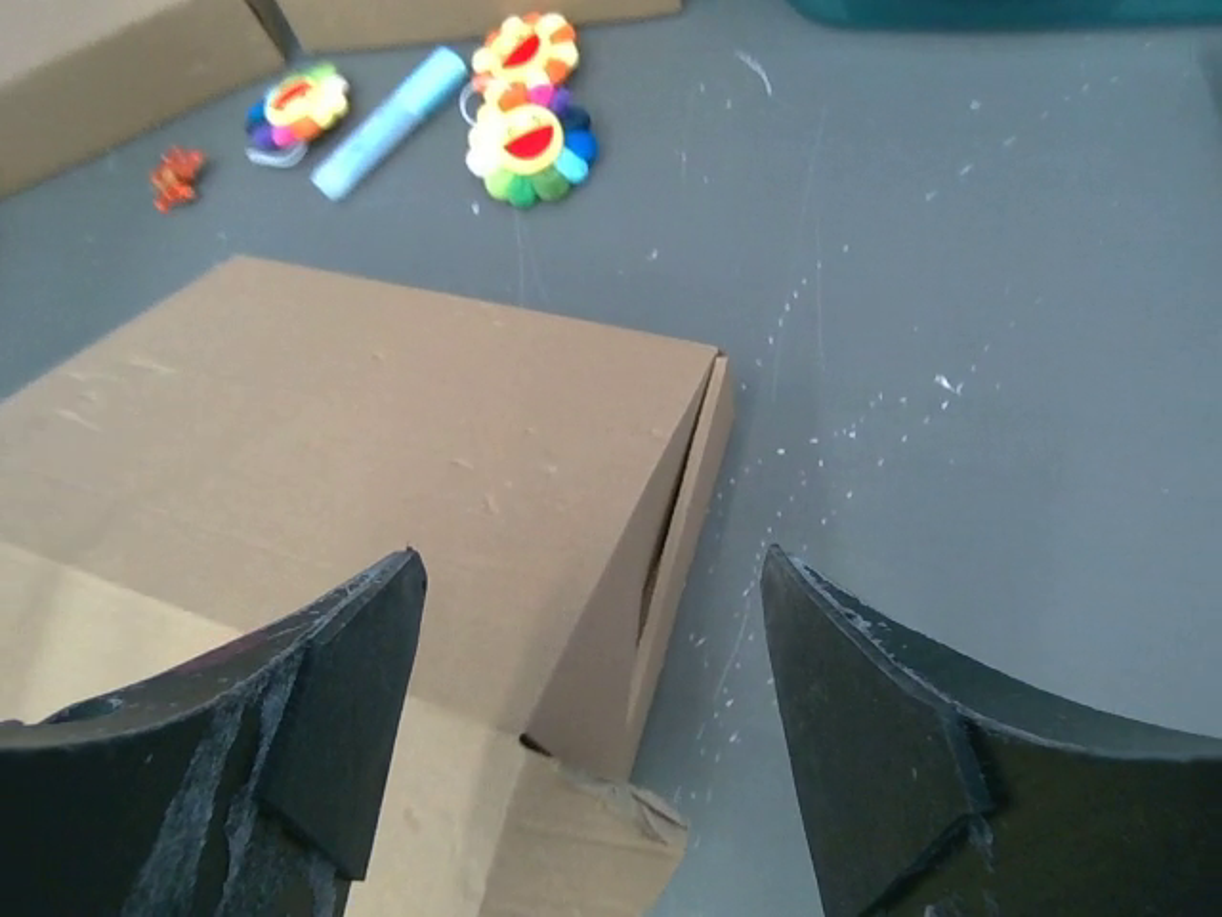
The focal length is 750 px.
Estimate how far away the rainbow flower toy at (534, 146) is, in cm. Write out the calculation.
Physical span ≈ 7.1 cm
Endpoints: (470, 168), (590, 129)
Span in the image = √((590 − 470)² + (168 − 129)²) = 126 px
Distance from the camera = focal length × physical span / span in the image = 750 × 7.1 / 126 = 42.3 cm
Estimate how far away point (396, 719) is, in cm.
13.0
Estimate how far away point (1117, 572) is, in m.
0.302
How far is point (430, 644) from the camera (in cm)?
20.2
